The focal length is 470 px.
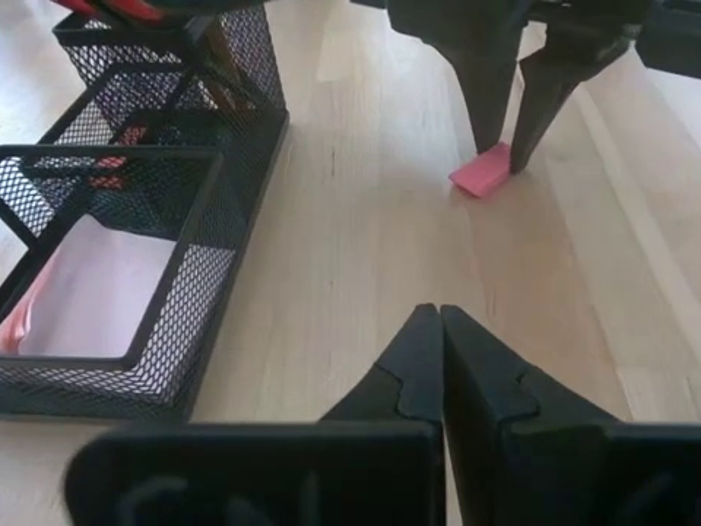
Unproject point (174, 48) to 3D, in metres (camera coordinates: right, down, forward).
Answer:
(-0.066, -0.081, 0.185)

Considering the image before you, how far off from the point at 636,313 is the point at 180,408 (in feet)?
0.618

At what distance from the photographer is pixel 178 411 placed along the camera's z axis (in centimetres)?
18.1

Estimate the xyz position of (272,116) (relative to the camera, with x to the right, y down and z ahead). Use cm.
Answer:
(-4.7, -8.9, 29.4)

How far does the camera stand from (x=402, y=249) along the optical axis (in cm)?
23.2

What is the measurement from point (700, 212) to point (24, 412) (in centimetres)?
31.7

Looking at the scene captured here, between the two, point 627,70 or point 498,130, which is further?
point 627,70

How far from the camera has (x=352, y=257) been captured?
232 millimetres

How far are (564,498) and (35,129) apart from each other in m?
0.386

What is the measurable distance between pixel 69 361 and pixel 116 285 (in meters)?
0.072

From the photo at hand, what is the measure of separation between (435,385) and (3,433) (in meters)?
0.194

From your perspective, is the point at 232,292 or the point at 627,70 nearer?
the point at 232,292

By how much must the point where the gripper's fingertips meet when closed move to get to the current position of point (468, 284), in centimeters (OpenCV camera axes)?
(3.4, -0.9, 10.7)

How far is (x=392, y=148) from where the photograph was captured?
0.945ft

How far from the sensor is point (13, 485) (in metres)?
0.178

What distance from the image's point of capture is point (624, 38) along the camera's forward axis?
7.41 inches

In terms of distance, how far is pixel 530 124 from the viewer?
0.783 ft

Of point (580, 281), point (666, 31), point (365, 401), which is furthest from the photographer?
point (580, 281)

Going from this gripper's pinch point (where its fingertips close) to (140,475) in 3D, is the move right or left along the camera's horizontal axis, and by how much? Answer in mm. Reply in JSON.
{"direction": "left", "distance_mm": 35}

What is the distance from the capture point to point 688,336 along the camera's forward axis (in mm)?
185

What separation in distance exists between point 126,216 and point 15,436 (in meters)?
0.104

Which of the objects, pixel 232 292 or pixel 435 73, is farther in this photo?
pixel 435 73

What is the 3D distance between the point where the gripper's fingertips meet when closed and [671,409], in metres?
0.120

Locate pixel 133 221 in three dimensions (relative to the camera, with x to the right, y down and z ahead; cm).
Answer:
(-10.5, -2.0, 24.2)

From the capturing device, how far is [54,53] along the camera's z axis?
408 millimetres

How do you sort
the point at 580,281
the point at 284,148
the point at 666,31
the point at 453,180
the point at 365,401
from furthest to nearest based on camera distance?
the point at 284,148 > the point at 453,180 > the point at 580,281 > the point at 666,31 > the point at 365,401

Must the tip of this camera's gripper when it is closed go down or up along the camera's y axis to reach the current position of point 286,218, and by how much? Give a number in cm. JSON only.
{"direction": "up", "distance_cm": 4.2}
